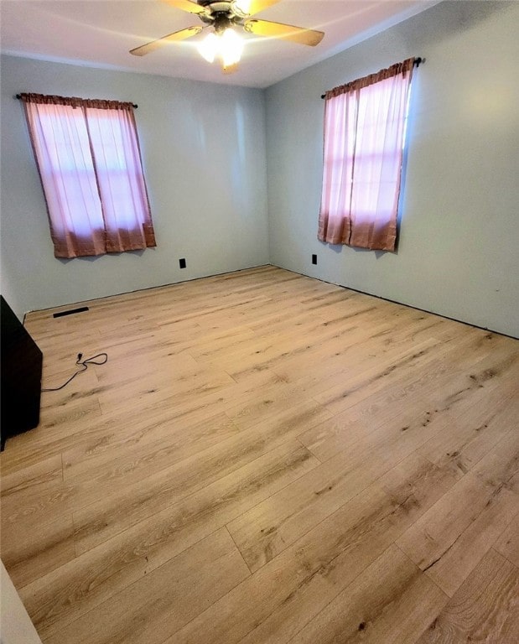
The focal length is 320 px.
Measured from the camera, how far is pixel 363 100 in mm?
3125

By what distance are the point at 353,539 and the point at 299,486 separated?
29 centimetres

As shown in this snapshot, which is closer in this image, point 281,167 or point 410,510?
point 410,510

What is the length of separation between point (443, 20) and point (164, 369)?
135 inches

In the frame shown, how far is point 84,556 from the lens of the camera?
3.87 feet

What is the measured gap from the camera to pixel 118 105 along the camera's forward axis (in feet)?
11.4

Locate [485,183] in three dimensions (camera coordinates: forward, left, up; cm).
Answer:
(250, -178, 109)

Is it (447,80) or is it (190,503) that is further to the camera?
(447,80)

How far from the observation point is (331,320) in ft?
10.2

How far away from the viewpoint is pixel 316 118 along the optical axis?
3771 mm

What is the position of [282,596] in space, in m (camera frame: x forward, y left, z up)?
(1.04, -0.08, -0.90)

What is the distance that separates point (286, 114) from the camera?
416cm

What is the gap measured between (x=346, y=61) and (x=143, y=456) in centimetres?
400

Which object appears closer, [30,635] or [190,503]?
[30,635]

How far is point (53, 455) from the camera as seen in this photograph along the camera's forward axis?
1647 mm

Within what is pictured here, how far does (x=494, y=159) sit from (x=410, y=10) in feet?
4.62

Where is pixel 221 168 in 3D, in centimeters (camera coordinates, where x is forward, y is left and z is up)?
(441, 52, 213)

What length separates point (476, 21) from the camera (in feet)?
7.54

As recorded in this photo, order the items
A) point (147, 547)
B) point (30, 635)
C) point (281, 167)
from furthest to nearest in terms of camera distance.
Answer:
point (281, 167) → point (147, 547) → point (30, 635)

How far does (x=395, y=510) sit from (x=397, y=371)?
1091 mm

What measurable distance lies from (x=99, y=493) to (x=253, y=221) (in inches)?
167

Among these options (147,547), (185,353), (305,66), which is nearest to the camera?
(147,547)

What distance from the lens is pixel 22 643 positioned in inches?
25.8
